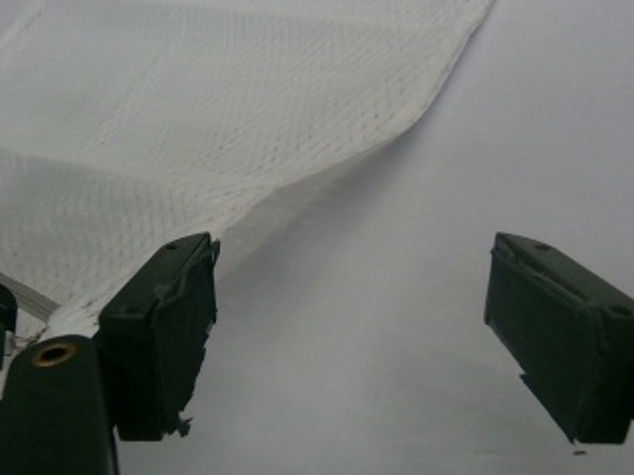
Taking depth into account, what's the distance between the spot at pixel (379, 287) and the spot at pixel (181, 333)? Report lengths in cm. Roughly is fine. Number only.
10
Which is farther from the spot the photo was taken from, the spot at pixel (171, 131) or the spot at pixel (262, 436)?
spot at pixel (171, 131)
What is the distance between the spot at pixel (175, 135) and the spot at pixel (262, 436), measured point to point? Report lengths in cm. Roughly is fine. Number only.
17
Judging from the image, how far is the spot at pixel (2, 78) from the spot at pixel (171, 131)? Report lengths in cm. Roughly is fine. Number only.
19
